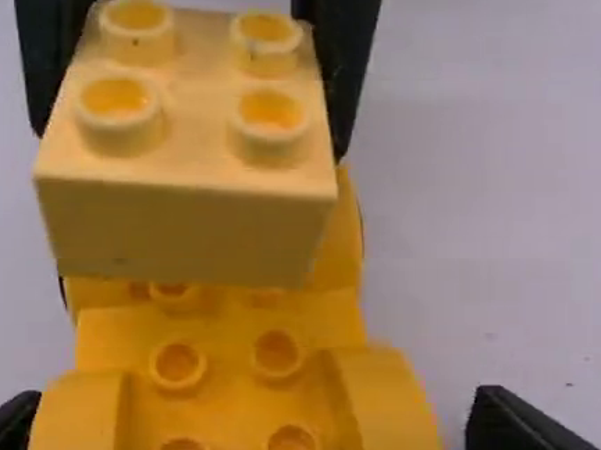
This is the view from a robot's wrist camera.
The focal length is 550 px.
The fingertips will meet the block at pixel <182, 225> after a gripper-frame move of 0.9 centimetres to the left, 4.5 centimetres up and 1.4 centimetres back.
